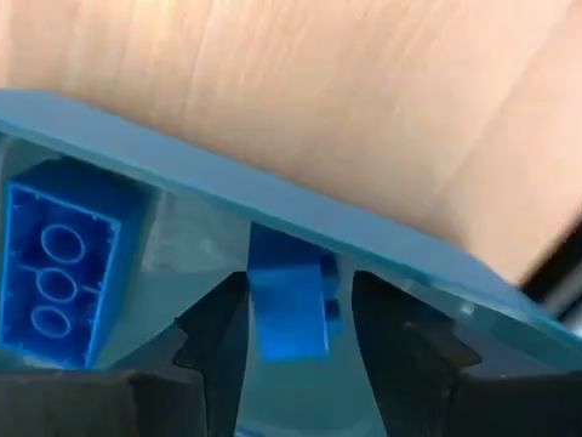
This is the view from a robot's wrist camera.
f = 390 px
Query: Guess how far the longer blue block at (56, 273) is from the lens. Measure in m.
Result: About 0.114 m
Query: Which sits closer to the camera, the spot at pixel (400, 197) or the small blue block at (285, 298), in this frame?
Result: The small blue block at (285, 298)
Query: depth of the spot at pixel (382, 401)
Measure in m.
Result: About 0.079 m
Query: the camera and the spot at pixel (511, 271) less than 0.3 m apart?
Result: Yes
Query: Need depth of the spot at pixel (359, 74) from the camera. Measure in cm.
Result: About 11.9 cm
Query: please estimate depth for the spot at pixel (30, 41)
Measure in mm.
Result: About 109 mm
